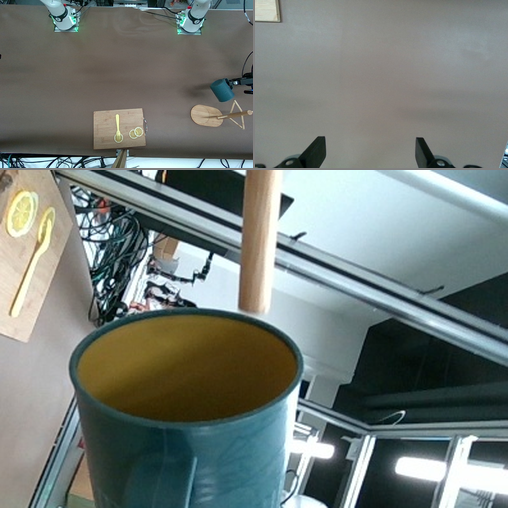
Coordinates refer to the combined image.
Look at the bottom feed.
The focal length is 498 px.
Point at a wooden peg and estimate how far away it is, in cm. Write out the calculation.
Location: (263, 191)
Endpoints: (245, 190), (280, 192)
Apparent size = sqrt((280 - 245)^2 + (192 - 190)^2) = 35 px
Real size: about 1.1 cm
Distance from the camera = focal length * real size / apparent size = 498 * 1.1 / 35 = 15.7 cm
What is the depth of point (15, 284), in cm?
72.9
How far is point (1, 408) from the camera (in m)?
0.990
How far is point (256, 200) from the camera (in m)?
0.155
